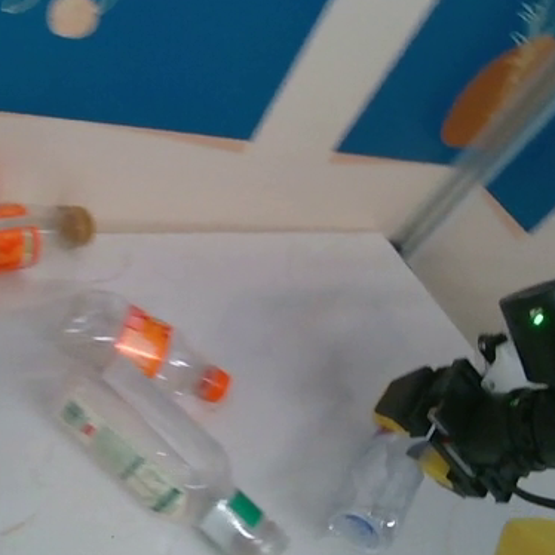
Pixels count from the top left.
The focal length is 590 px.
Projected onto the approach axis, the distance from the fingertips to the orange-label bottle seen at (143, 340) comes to 36.3 centimetres.
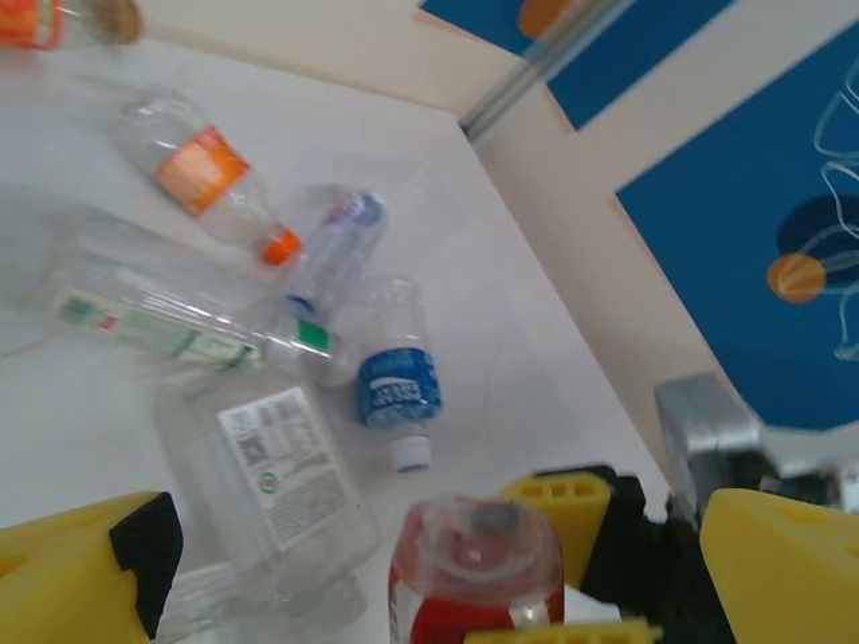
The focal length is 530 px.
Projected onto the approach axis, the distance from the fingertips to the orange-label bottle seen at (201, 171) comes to 32.1 centimetres.
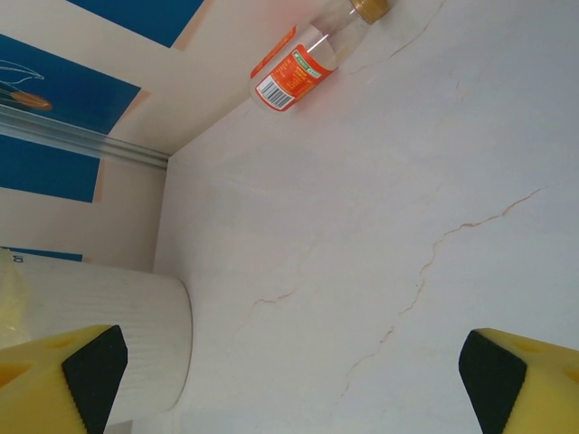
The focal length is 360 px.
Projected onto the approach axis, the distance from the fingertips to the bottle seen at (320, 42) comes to 31.4 centimetres.
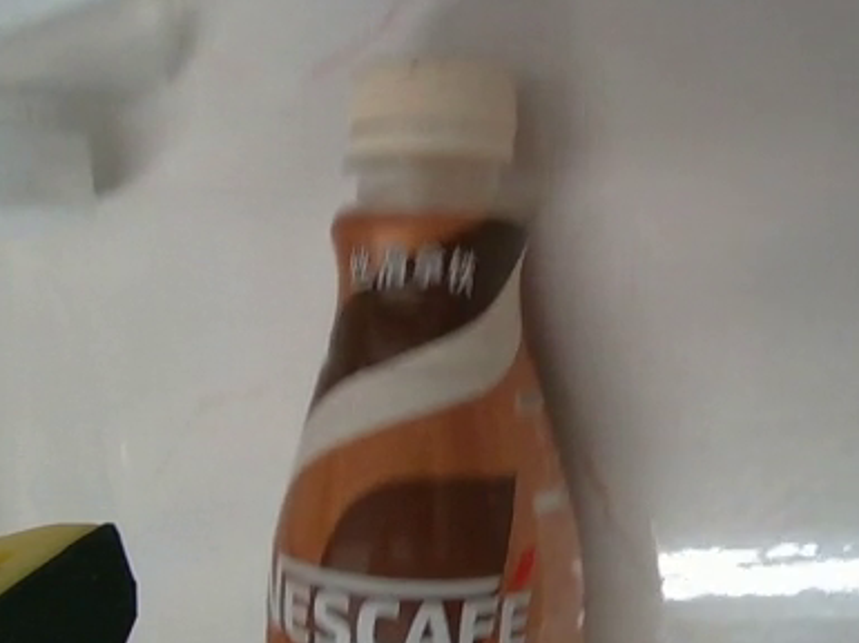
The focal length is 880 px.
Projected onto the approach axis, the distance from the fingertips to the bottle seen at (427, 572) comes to 3.5 centimetres.
